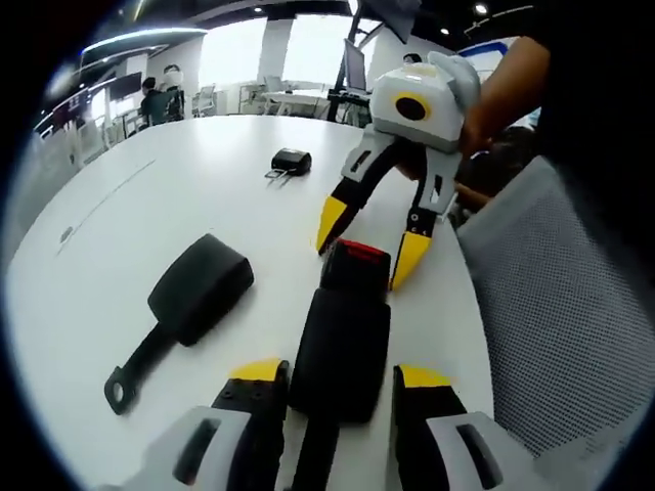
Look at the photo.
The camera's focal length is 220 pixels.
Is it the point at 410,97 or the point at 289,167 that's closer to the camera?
the point at 410,97
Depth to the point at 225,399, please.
about 63 mm
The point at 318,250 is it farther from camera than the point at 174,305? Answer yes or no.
yes
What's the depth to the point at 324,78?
about 3268 mm
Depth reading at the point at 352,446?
about 96 mm
